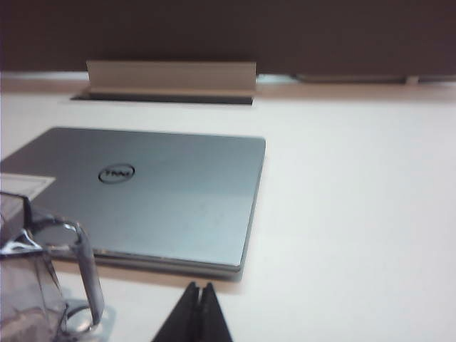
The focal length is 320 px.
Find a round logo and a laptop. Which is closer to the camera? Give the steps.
Round logo: at (115, 174), depth ≈ 37.1 cm
Laptop: at (162, 201), depth ≈ 32.7 cm
Depths: 32.7 < 37.1
Closer to the camera: laptop
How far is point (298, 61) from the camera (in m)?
0.669
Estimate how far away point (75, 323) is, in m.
0.237
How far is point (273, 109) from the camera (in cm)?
58.4
